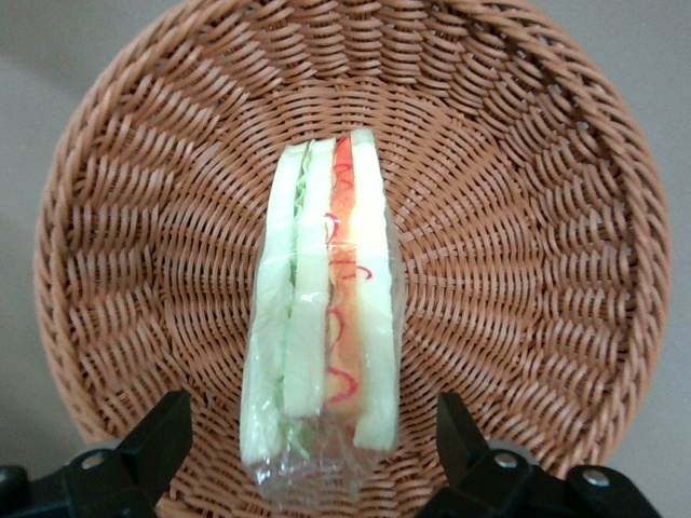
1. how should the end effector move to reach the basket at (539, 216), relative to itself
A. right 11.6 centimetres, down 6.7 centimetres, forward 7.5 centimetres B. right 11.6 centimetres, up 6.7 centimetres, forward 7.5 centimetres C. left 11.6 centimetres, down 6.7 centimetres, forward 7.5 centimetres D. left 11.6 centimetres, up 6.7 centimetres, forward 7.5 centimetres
B.
